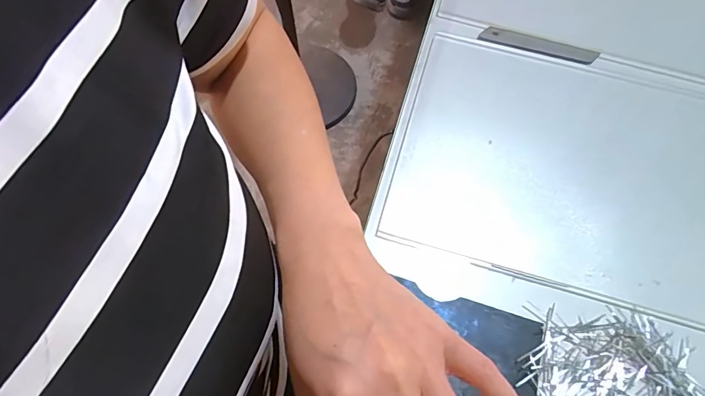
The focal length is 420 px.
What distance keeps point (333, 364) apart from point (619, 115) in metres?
0.363

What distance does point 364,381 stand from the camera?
7.47 inches

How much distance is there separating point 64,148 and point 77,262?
4.1cm

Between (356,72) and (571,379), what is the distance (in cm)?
124.3

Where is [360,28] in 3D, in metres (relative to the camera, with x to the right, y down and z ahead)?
(0.027, -0.572, 1.429)

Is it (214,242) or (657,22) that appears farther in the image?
(657,22)

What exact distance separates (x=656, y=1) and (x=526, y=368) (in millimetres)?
940

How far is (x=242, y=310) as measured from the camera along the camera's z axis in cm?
36.7

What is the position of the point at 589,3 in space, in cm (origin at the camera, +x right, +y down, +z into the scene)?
(52.0, -42.6, 93.0)

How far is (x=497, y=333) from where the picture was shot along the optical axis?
0.259 meters

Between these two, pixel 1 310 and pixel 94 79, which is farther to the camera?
pixel 94 79

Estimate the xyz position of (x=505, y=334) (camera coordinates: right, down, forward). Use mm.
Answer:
(93, 83, 258)

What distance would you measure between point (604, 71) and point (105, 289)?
396 mm

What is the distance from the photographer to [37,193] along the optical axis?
143mm

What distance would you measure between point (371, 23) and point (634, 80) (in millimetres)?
1149

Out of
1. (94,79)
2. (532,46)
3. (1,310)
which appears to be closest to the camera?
(1,310)

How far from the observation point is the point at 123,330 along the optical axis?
17.2 centimetres

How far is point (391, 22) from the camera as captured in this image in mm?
1450

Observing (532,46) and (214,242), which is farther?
(532,46)

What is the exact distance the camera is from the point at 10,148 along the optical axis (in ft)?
0.446

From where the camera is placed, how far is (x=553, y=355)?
25.1cm

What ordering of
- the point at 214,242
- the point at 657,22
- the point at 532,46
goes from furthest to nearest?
1. the point at 657,22
2. the point at 532,46
3. the point at 214,242

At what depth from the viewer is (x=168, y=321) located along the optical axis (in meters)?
0.179
